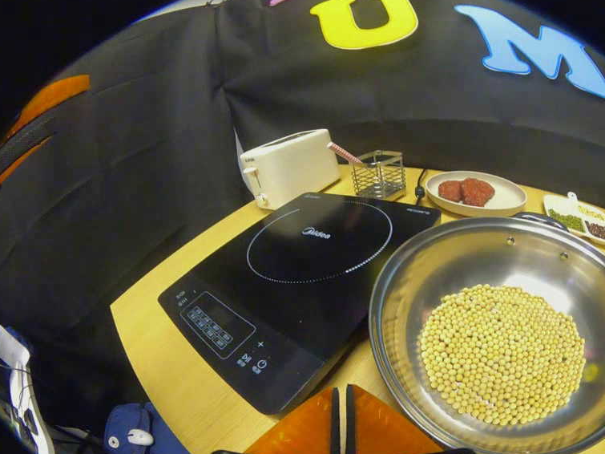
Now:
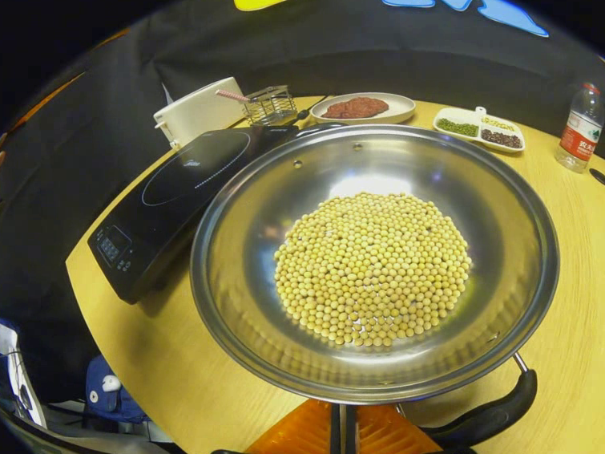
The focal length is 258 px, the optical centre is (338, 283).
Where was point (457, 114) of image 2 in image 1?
[558, 202]
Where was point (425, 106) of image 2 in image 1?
[523, 190]
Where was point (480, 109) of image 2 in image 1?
[571, 195]
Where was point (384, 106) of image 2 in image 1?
[491, 190]
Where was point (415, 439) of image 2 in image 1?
on the gripper
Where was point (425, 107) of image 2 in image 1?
[525, 192]
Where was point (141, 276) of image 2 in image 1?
[295, 390]
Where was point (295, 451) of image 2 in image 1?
on the gripper
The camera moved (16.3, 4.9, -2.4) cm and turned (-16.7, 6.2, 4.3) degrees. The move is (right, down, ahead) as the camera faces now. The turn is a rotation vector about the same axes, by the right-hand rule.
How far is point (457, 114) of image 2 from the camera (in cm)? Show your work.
Same point in image 1: (558, 202)
Lens distortion: too large to triangulate
Estimated depth ~ 35.4 cm
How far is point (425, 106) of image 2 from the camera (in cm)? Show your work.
Same point in image 1: (523, 190)
Lens distortion: too large to triangulate
Estimated depth ~ 41.6 cm
